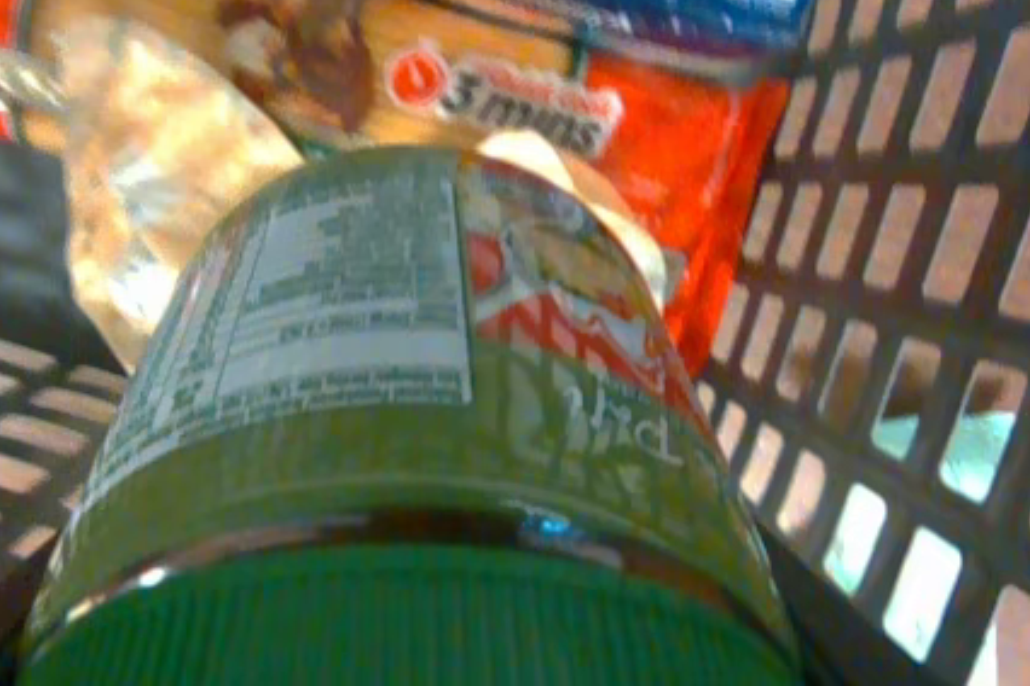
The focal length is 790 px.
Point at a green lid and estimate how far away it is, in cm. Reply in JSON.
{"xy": [339, 614], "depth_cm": 5.3}
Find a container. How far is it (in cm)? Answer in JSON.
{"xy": [404, 484], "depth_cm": 5.7}
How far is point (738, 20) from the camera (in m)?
0.213
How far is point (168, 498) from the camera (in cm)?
6.3
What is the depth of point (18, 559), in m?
0.180
